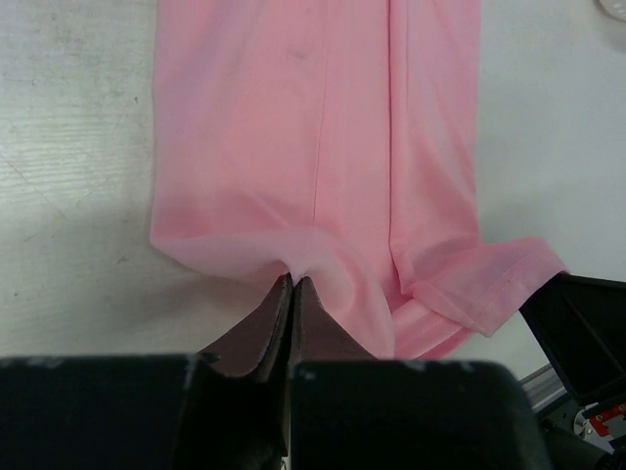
**Question:** Is the point at (346, 187) more than 20 inches from where the picture was taken? Return JSON.
**Answer:** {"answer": false}

**Question:** Could you estimate how far the point at (541, 117) is from the camera? Use inches. Return JSON.
**Answer:** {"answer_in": 14.5}

**Question:** What's the distance from my viewpoint to the point at (173, 58)? Use inches. Return JSON.
**Answer:** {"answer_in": 7.6}

**Question:** What's the depth to the point at (278, 328)? Use inches. Return JSON.
**Answer:** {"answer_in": 3.7}

**Question:** What depth would a depth sensor at the camera report for the point at (67, 243)? Use inches. Return JSON.
**Answer:** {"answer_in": 7.0}

**Question:** How far is the point at (391, 171) from me, looking through this camera? Use inches. Return JSON.
**Answer:** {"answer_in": 10.8}

